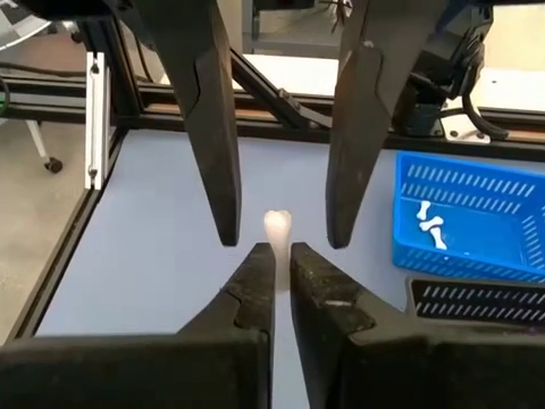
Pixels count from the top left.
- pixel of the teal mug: Not in frame
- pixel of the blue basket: 485,216
